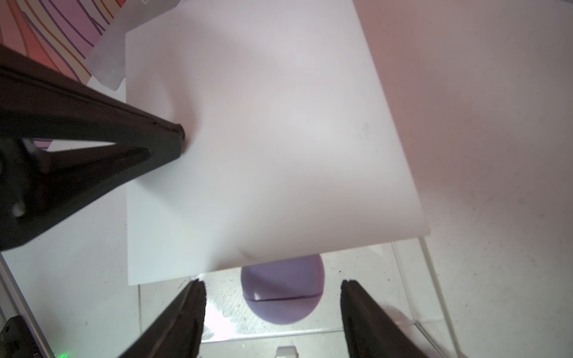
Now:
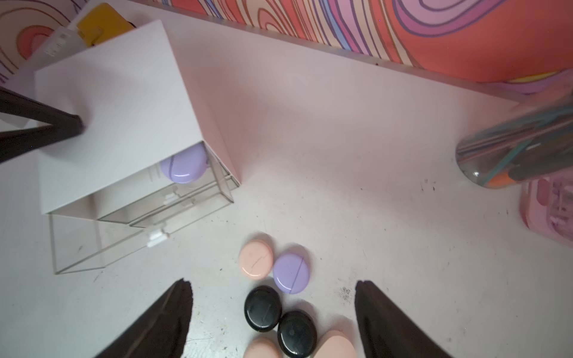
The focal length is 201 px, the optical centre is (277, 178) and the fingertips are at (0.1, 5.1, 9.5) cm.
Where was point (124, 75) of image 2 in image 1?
[250, 46]
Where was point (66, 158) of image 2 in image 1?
[160, 193]
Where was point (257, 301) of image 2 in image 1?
out of view
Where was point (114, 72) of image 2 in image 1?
[235, 40]
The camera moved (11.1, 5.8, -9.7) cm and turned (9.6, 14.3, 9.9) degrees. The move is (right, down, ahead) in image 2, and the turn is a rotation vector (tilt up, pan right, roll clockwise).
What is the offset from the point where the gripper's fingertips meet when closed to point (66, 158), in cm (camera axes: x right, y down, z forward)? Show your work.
In image 1: (160, 193)
Lens distortion: small
Corrected for the turn = (160, 193) rotated by (-9.6, -14.3, -9.9) degrees = (82, 265)
Disparity in y = 265 - 158 = 107 px
Pixels from centre = 265 - 178 = 87 px
Depth = (focal length × move down - pixels from centre × move ahead) / disparity = (201 × 5.8 - 87 × (-9.7)) / 107 = (1165.8 - (-843.9)) / 107 = 2009.7 / 107 = 18.8 cm
Right of the camera ≈ -19.8 cm
Down from the camera ≈ -1.7 cm
Offset = (right, down, depth) - fingertips = (-19.8, -1.7, 18.8) - (0.1, 5.1, 9.5) = (-19.9, -6.8, 9.3) cm
Between the fingers? no
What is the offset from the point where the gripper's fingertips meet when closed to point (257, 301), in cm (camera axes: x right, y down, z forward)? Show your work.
In image 1: out of view, so can't triangulate
Depth by eye ≈ 25.8 cm
Right of the camera ≈ -2.5 cm
Down from the camera ≈ 14.8 cm
Offset = (right, down, depth) - fingertips = (-2.5, 14.8, 25.8) - (0.1, 5.1, 9.5) = (-2.6, 9.7, 16.3) cm
Between the fingers? no
